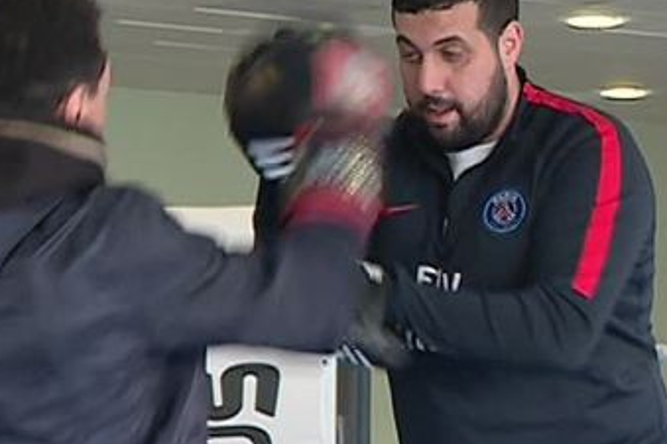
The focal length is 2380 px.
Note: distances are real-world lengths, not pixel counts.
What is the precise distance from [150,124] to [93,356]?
7.81 m

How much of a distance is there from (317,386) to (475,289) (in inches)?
32.9

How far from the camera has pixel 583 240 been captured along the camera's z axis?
2.73 metres

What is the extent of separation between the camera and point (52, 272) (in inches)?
87.1

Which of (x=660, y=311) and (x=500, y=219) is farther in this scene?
(x=660, y=311)

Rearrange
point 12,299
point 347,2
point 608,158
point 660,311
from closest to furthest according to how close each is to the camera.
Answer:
point 12,299 < point 608,158 < point 347,2 < point 660,311

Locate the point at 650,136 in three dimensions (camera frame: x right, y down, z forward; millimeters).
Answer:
(1559, -421, 11671)

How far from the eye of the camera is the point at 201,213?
364 centimetres

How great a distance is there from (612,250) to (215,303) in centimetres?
67

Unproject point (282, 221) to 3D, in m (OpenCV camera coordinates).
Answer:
(-0.05, 0.00, 2.42)

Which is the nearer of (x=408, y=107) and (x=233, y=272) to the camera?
(x=233, y=272)

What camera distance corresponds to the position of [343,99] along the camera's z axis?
2.41 metres

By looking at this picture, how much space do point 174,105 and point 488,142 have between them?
730 cm

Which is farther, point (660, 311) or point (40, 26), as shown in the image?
point (660, 311)

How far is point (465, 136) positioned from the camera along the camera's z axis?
111 inches

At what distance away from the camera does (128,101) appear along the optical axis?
395 inches

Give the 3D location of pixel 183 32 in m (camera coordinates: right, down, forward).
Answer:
(-0.52, -0.66, 8.33)

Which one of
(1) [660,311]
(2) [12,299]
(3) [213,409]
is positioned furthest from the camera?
(1) [660,311]

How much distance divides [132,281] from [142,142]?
7.79m

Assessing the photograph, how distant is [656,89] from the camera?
10210 millimetres

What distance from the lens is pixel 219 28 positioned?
324 inches

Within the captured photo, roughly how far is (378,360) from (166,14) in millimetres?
5232

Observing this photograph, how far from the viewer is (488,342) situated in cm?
266
